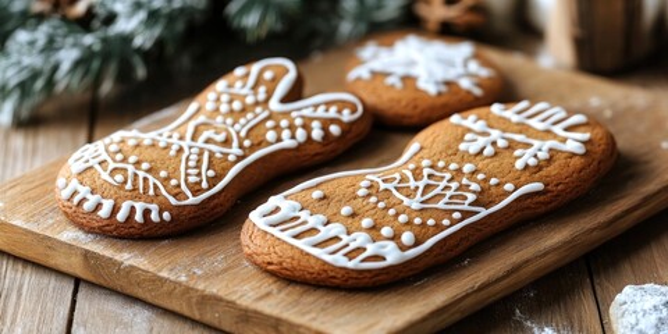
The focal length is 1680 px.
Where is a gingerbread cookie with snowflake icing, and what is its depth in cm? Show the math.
Position in the image: (430, 196)
Edges: (249, 258), (608, 132)
Apparent size = √((608 - 249)² + (258 - 132)²) = 380 px
Real size ≈ 11.5 cm
Distance from the camera = focal length · real size / apparent size = 1680 · 11.5 / 380 = 50.8 cm
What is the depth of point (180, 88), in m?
0.639
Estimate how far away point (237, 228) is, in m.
0.515
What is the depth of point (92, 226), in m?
0.505
